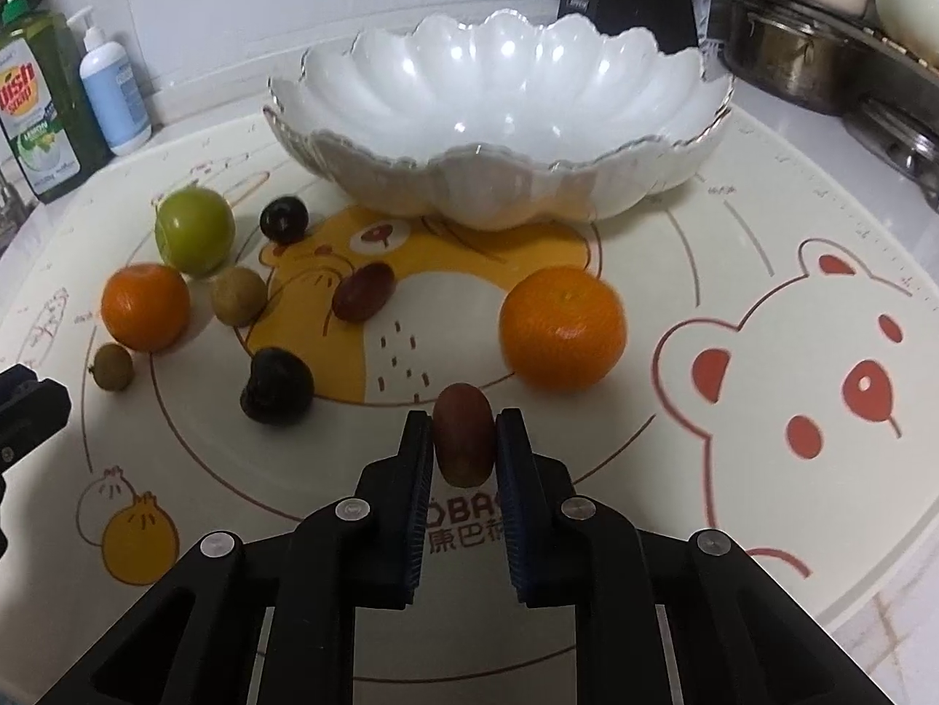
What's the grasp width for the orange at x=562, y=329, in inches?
2 inches
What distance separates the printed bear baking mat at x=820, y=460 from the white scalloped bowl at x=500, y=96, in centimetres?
33 centimetres
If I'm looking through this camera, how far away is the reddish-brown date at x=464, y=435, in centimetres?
12 centimetres
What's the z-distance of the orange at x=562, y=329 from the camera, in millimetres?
144 millimetres
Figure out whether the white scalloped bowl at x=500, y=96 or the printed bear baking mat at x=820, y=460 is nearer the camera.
the printed bear baking mat
